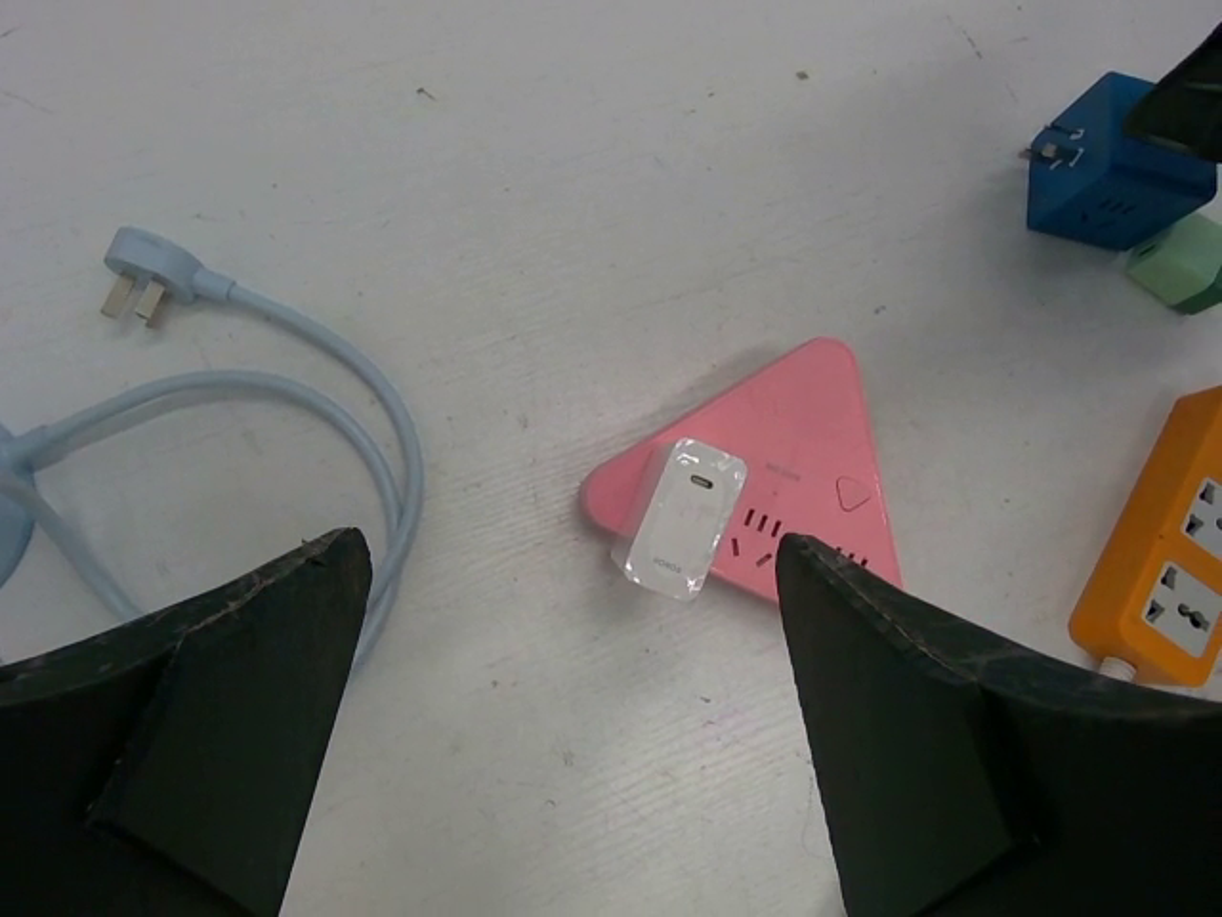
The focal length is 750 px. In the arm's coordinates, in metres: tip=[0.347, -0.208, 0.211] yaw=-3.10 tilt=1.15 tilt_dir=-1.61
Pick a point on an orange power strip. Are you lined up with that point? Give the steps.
Orange power strip: pixel (1148, 612)
Going straight down, the gripper lands at: (516, 613)
Error right in the picture ≈ 0.293 m
Error up in the picture ≈ 0.001 m
Picture right, in the arm's axes = (cos(yaw), sin(yaw)) = (cos(-3.10), sin(-3.10)) = (-0.999, -0.042)
Picture up, in the arm's axes = (-sin(yaw), cos(yaw)) = (0.042, -0.999)
Move = error right · picture right + error up · picture up = 0.293 · (-0.999, -0.042) + 0.001 · (0.042, -0.999) = (-0.293, -0.013) m
New position = tip + move = (0.347, -0.208) + (-0.293, -0.013) = (0.054, -0.221) m
Length of the move = √((-0.293)² + (-0.013)²) = 0.293 m
Lined up (within 0.02 m)? 0.293 ≥ 0.02, so no
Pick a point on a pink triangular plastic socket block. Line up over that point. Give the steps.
Pink triangular plastic socket block: pixel (795, 421)
Going straight down, the gripper lands at: (516, 613)
Error right in the picture ≈ 0.114 m
Error up in the picture ≈ 0.079 m
Picture right, in the arm's axes = (cos(yaw), sin(yaw)) = (cos(-3.10), sin(-3.10)) = (-0.999, -0.042)
Picture up, in the arm's axes = (-sin(yaw), cos(yaw)) = (0.042, -0.999)
Move = error right · picture right + error up · picture up = 0.114 · (-0.999, -0.042) + 0.079 · (0.042, -0.999) = (-0.111, -0.084) m
New position = tip + move = (0.347, -0.208) + (-0.111, -0.084) = (0.236, -0.292) m
Length of the move = √((-0.111)² + (-0.084)²) = 0.139 m
Lined up to begin with (within 0.02 m)? 0.139 ≥ 0.02, so no
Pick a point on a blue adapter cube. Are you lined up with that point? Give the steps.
Blue adapter cube: pixel (1104, 190)
Going straight down, the gripper lands at: (516, 613)
Error right in the picture ≈ 0.282 m
Error up in the picture ≈ 0.205 m
Picture right, in the arm's axes = (cos(yaw), sin(yaw)) = (cos(-3.10), sin(-3.10)) = (-0.999, -0.042)
Picture up, in the arm's axes = (-sin(yaw), cos(yaw)) = (0.042, -0.999)
Move = error right · picture right + error up · picture up = 0.282 · (-0.999, -0.042) + 0.205 · (0.042, -0.999) = (-0.273, -0.217) m
New position = tip + move = (0.347, -0.208) + (-0.273, -0.217) = (0.074, -0.425) m
Length of the move = √((-0.273)² + (-0.217)²) = 0.349 m
Lined up (within 0.02 m)? 0.349 ≥ 0.02, so no
